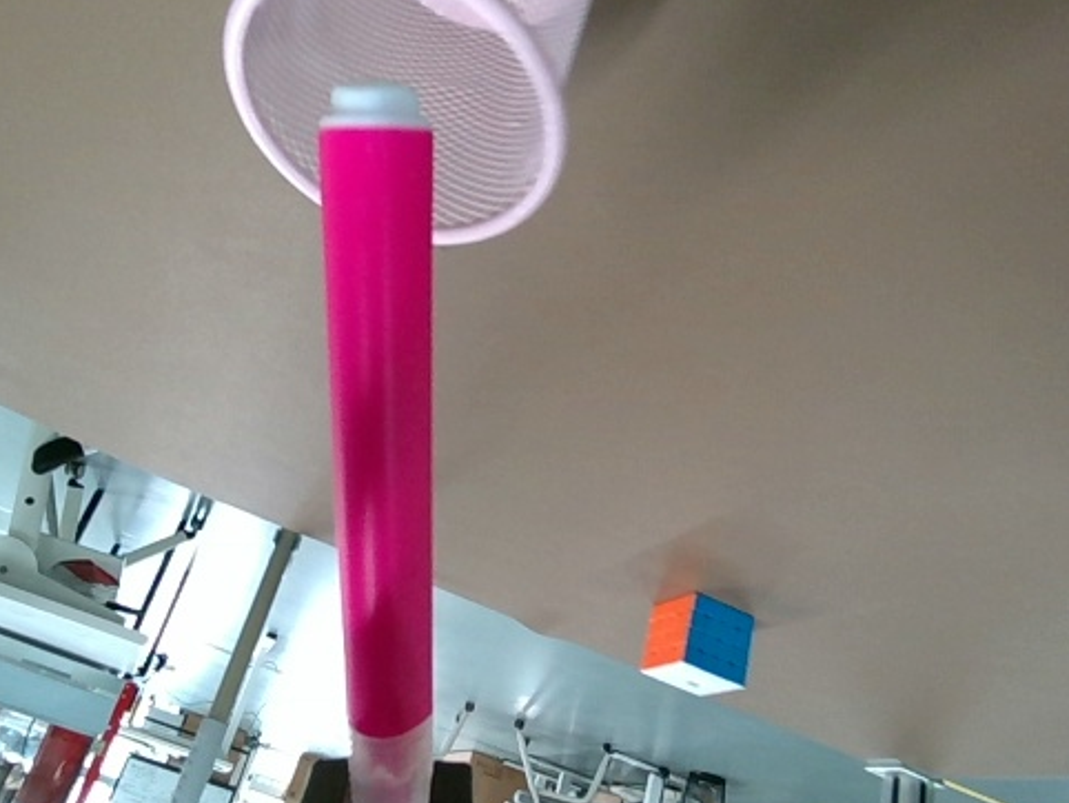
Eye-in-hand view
Edge to edge, how wide is the colored cube seen at (701, 639)?
A: 82 mm
B: 184 mm
C: 123 mm
A
Camera-to-pink cup seen at (495, 156) range?
A: 248 mm
B: 513 mm
C: 356 mm
D: 172 mm
A
I want to know how far the whole pink marker seen at (382, 433) is from the camera.
A: 58 mm
B: 118 mm
C: 29 mm
B
